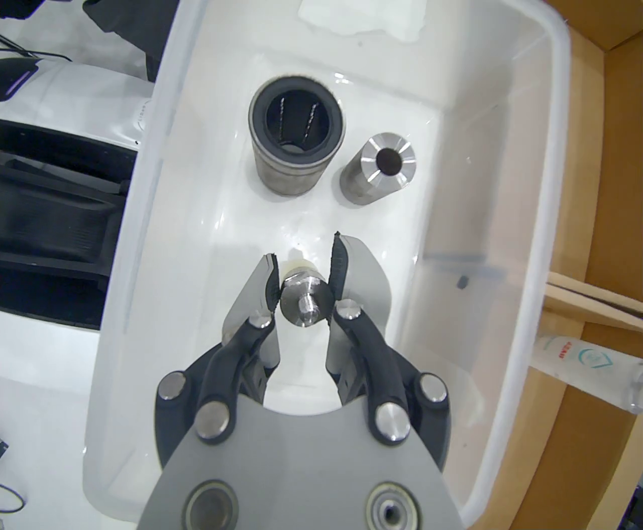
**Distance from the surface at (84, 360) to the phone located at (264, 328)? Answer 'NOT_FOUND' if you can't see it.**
NOT_FOUND

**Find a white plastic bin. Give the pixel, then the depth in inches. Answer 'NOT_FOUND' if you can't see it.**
(547, 201), 4.6 inches

